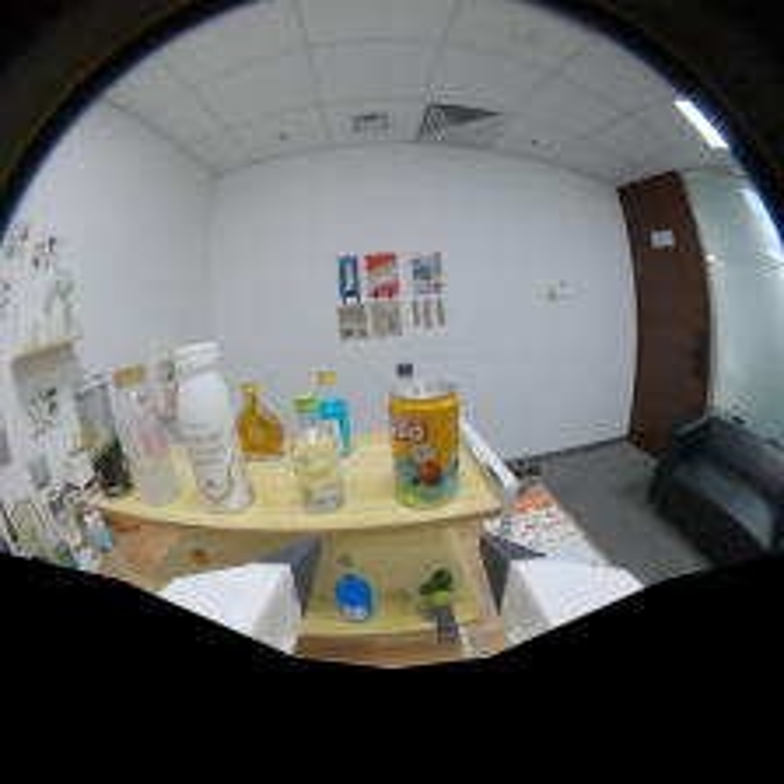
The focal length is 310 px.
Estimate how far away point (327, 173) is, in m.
1.684
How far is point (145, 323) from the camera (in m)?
1.128
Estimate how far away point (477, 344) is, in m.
2.047
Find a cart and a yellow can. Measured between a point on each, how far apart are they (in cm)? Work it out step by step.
Cart: at (281, 519), depth ≈ 22.8 cm
Yellow can: at (425, 446), depth ≈ 21.9 cm
Difference across the image ≈ 13.4 cm
Depth difference = 22.8 - 21.9 = 0.9 cm
Total distance = sqrt(difference across the image^2 + depth difference^2) = sqrt(13.4^2 + 0.9^2) = 13.4 cm
